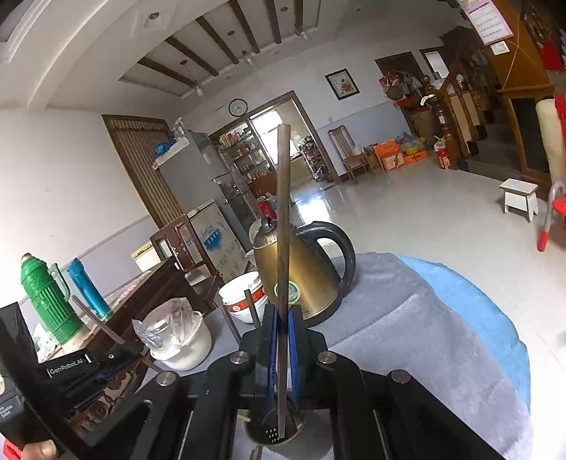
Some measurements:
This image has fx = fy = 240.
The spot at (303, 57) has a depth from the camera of 3.72 meters.
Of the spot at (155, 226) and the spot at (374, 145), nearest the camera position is the spot at (155, 226).
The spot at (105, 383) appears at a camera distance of 0.15 meters.
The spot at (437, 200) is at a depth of 1.98 meters.
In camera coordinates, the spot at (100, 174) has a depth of 1.80 meters.
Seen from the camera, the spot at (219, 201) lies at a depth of 2.89 meters.
